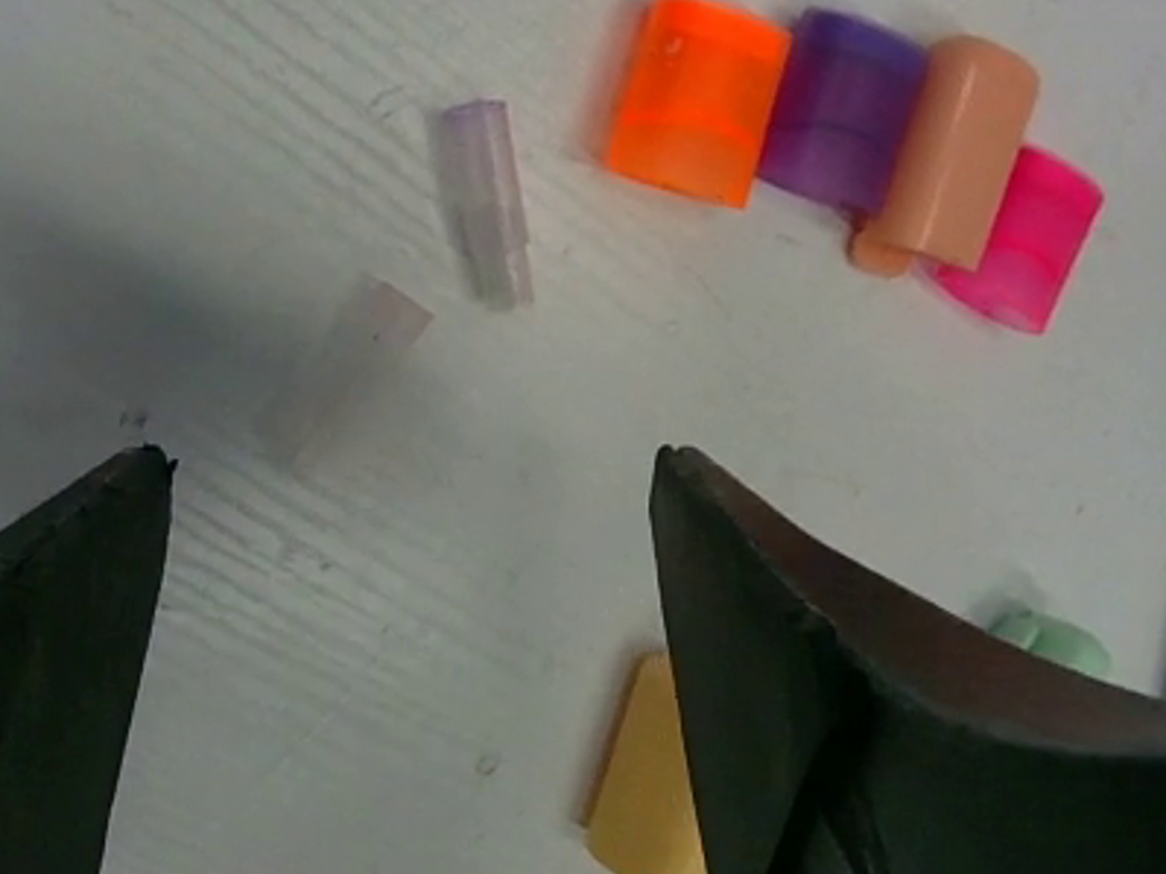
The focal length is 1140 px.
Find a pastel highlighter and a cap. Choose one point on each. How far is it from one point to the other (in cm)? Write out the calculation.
Pastel highlighter: pixel (974, 109), depth ~ 20.0 cm
Cap: pixel (708, 59), depth ~ 18.3 cm
Gap across the image ~ 5.1 cm
Depth gap = 20.0 - 18.3 = 1.7 cm
Straight-line distance = sqrt(gap across the image**2 + depth gap**2) = sqrt(5.1**2 + 1.7**2) = 5.4 cm
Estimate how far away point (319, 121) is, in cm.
17.4
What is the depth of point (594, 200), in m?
0.194
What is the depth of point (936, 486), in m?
0.237
